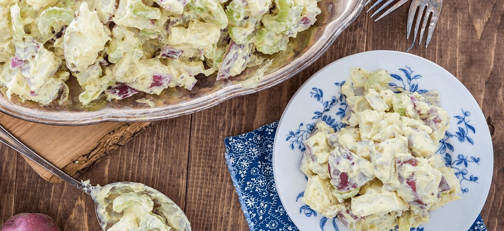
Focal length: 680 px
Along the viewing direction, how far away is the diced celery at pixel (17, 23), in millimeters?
493 mm
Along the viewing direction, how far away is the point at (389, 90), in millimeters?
597 mm
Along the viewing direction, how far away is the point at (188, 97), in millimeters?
552 mm
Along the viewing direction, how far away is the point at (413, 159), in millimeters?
571 mm
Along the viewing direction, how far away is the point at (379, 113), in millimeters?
590 mm
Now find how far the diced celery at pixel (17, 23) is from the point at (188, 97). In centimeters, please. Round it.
14 cm
